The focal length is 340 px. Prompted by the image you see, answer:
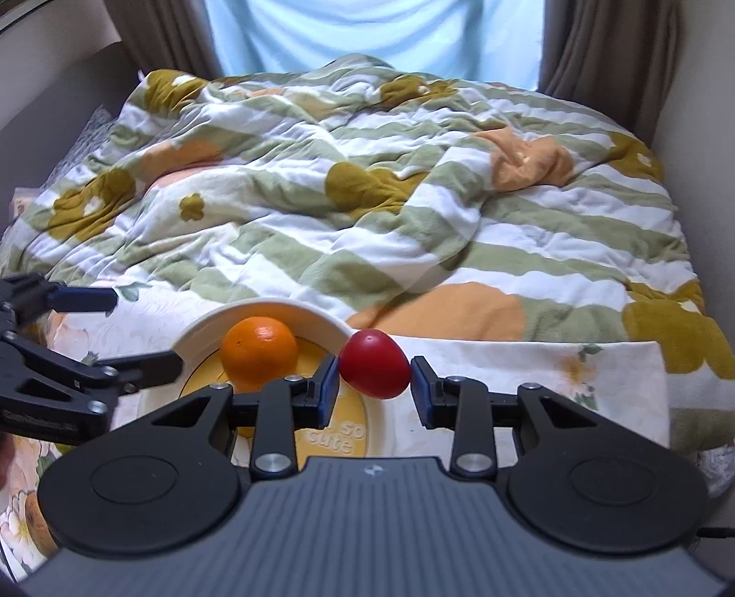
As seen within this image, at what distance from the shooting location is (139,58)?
1.01m

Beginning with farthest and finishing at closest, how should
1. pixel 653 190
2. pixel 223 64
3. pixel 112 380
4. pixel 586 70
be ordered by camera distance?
1. pixel 223 64
2. pixel 586 70
3. pixel 653 190
4. pixel 112 380

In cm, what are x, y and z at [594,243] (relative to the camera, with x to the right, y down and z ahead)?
(40.4, -7.0, 52.5)

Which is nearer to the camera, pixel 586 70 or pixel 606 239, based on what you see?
pixel 606 239

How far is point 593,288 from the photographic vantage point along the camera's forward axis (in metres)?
0.42

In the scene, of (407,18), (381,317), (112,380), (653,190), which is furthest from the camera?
(407,18)

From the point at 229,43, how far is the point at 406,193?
4.042 ft

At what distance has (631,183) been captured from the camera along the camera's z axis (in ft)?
1.94

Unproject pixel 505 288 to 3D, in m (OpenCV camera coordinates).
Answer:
(0.192, 0.009, 0.467)

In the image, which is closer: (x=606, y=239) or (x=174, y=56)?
(x=606, y=239)

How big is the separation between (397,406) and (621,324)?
0.34m

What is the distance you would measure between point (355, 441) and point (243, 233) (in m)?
0.51

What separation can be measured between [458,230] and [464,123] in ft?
1.15

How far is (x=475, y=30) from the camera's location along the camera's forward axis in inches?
37.55

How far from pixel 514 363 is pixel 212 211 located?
0.62 metres

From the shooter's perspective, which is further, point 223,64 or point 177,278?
point 223,64

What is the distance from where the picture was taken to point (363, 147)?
74.5 centimetres

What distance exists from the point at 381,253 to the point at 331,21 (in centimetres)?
112.4

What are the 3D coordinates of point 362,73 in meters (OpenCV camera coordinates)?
(-0.027, -0.636, 0.905)

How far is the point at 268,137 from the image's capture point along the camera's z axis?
75.0 centimetres

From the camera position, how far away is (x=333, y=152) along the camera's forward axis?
2.147 ft

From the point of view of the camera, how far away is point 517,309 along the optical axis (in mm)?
426

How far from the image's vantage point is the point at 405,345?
286 millimetres
